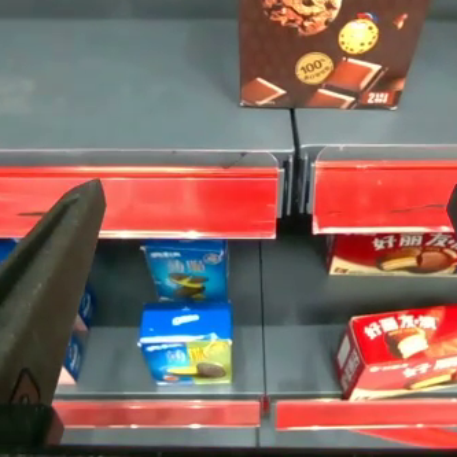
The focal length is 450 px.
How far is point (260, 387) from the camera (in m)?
0.58
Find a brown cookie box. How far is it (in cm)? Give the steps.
Pixel: (332, 32)
Edges: (239, 36), (419, 36)
Span in the image = 419 - 239 = 180 px
Real span ~ 8.8 cm
Depth = focal length * real span / span in the image = 450 * 8.8 / 180 = 22.0 cm
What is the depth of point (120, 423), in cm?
57.6
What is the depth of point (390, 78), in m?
0.24
